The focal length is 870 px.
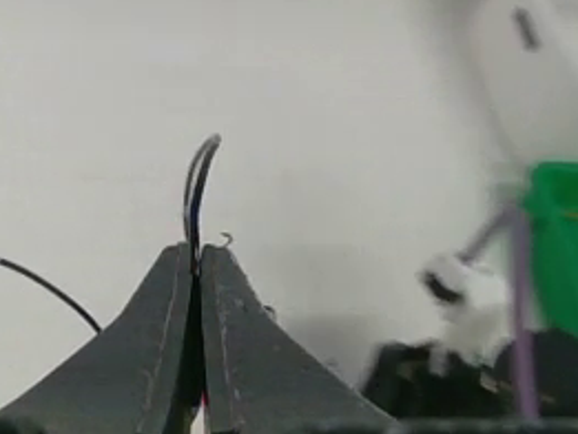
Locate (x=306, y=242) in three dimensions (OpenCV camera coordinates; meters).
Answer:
(0.009, 0.022, 0.756)

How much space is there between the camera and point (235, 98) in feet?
2.628

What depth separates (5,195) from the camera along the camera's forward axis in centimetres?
67.0

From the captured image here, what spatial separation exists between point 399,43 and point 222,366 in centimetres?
85.4

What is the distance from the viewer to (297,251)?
0.748 metres

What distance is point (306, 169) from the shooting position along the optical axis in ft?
2.603

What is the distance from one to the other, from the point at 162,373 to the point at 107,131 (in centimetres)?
66.7

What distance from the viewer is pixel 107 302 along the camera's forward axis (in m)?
0.662

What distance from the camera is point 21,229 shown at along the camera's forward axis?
662 mm

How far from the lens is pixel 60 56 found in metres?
0.752

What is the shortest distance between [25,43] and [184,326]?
0.699 m

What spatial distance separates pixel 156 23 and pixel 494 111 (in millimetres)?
357

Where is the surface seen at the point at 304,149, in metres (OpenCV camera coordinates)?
(0.008, -0.062, 0.802)

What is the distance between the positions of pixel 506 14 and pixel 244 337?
82.7cm

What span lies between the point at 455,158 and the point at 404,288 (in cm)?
16.6

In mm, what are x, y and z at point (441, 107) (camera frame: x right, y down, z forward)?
(148, -111, 891)

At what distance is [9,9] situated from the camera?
2.478 ft

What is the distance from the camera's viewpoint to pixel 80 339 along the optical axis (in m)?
0.640
